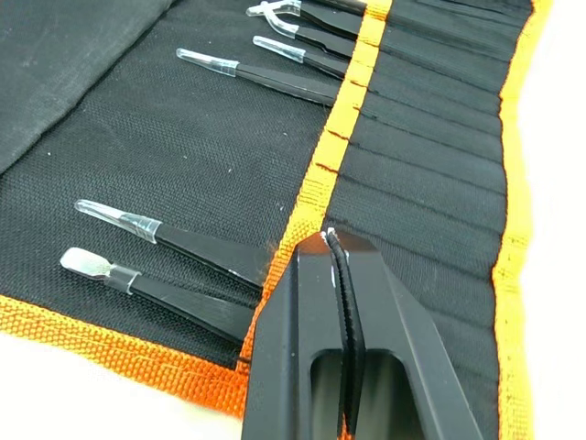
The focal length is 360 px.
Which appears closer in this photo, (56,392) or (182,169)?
(56,392)

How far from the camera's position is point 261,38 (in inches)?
6.21

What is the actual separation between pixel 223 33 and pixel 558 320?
0.546 feet

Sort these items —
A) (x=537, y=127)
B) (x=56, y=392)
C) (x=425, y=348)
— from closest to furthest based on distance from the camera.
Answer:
(x=425, y=348)
(x=56, y=392)
(x=537, y=127)

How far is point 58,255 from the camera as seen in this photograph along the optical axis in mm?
104

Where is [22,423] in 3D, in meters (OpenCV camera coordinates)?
(-0.065, 0.049, 0.086)

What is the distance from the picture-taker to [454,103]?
0.15 m

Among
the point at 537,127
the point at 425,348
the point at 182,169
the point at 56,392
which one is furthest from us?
the point at 537,127

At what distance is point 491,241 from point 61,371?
0.13 meters

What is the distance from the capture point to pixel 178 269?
0.340ft

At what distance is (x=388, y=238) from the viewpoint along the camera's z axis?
11.5 cm

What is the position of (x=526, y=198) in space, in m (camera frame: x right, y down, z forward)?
(0.085, -0.007, 0.128)

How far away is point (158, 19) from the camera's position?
0.509ft

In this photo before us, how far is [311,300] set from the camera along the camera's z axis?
0.213ft

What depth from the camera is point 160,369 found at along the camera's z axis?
0.298 ft

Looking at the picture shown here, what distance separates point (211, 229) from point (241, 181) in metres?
0.02

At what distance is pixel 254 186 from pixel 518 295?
0.300ft

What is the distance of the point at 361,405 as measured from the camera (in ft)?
0.20

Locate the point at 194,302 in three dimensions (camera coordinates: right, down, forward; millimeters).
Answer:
(-26, 23, 97)

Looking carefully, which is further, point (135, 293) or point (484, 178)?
point (484, 178)

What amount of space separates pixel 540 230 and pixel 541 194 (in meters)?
0.01

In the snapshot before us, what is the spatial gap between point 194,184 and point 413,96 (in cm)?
10.0
